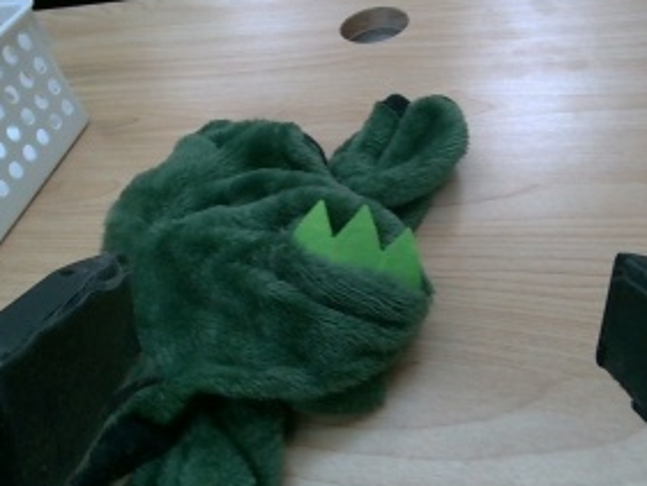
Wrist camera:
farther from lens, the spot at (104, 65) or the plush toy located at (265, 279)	The spot at (104, 65)
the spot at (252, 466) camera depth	0.16 metres
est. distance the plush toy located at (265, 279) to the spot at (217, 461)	0.06 metres
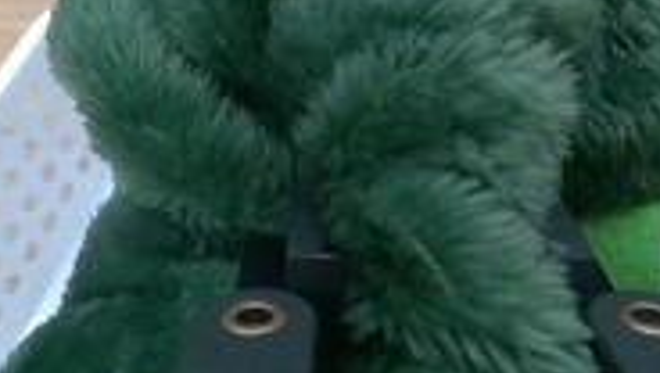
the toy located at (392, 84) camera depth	0.08 metres
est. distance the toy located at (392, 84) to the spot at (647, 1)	0.03 metres
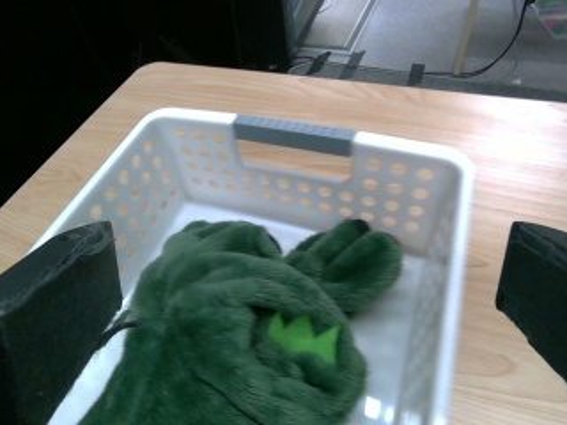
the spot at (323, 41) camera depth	1.71 metres
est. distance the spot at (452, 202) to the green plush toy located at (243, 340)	0.13 metres
